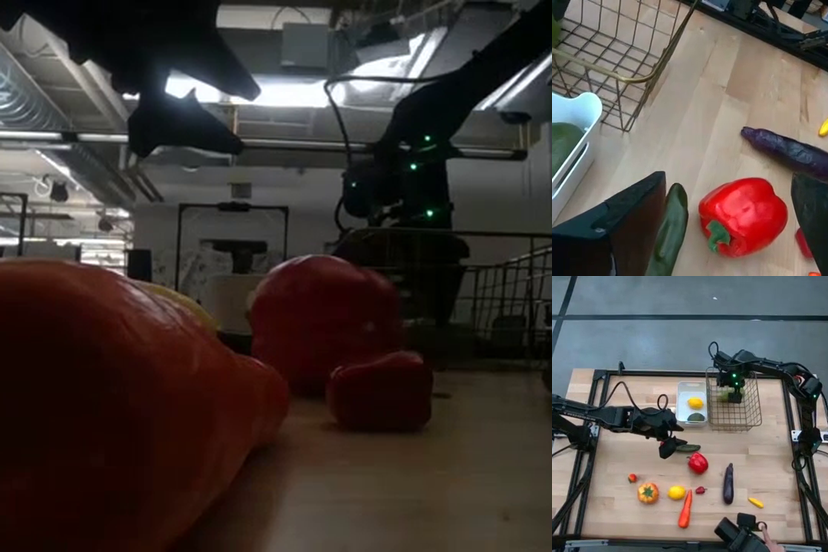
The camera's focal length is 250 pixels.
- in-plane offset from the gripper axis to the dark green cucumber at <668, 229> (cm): left by 4.8 / down by 10.6
